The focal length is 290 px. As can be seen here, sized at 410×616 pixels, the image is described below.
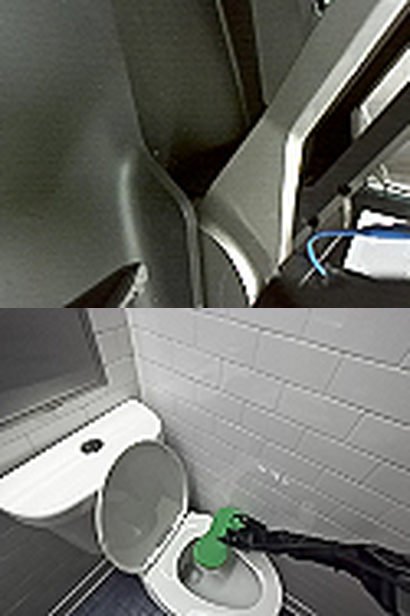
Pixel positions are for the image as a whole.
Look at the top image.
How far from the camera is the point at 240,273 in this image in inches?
9.00

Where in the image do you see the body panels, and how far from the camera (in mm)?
[24,148], 184 mm

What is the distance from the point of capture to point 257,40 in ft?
1.208

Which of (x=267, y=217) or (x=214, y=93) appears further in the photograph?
(x=214, y=93)

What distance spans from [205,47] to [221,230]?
225 millimetres

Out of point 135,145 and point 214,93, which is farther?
point 214,93

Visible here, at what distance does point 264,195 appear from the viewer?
21.8 centimetres

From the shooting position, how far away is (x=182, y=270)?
0.805ft

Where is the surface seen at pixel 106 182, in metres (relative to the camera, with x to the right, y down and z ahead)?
(-0.078, 0.022, 0.228)

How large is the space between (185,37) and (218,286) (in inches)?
10.40

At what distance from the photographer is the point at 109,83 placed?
231 mm

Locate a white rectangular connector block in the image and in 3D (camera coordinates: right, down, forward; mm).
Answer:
[395,260], at (658, 372, 1075)

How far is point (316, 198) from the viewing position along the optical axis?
0.204 m

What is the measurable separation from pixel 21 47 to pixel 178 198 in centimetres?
15.3

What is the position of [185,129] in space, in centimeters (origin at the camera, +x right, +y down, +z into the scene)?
(-2.3, -2.7, 33.0)

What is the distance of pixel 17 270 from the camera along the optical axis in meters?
0.181

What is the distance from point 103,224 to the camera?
225 millimetres

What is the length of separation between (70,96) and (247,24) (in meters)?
0.246

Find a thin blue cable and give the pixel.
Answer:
(313, 250)

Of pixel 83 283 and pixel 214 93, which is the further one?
pixel 214 93
